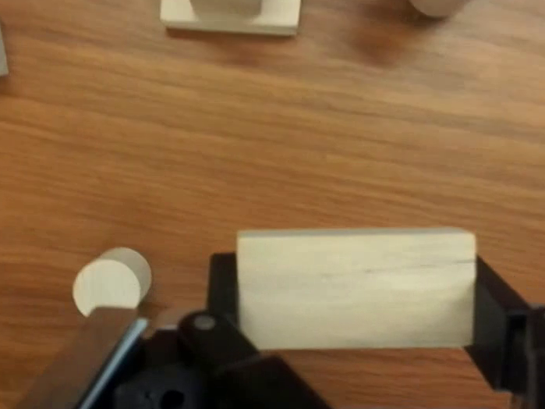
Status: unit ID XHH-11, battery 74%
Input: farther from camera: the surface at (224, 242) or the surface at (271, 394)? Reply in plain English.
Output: The farther one is the surface at (224, 242).
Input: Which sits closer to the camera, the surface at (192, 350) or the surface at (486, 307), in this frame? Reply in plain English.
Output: Closer: the surface at (192, 350)
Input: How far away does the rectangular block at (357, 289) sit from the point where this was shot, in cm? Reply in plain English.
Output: Its depth is about 14.7 centimeters.
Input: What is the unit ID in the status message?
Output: XHH-11
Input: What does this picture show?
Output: A black gripper holds a pale rectangular wooden block above a wood-grain surface, with a few other pale pieces lying around it.
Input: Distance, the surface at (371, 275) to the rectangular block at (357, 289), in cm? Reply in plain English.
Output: ~0.5 centimeters
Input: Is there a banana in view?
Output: No, there isn't.
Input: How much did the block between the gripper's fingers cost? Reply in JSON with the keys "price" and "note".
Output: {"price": null, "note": "The price can't be told from the photo."}
